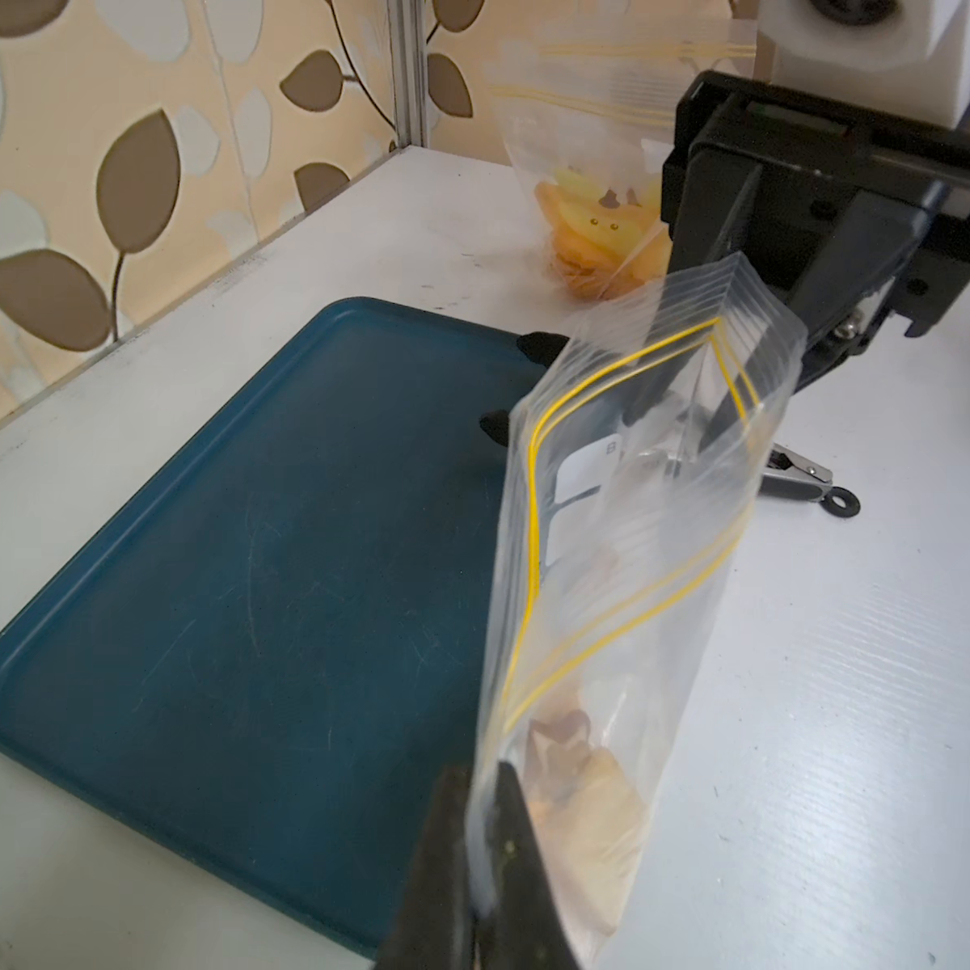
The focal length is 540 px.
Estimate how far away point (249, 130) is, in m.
0.55
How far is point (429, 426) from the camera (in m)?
0.39
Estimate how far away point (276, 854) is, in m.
0.23
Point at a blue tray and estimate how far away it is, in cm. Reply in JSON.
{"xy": [235, 675], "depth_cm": 27.6}
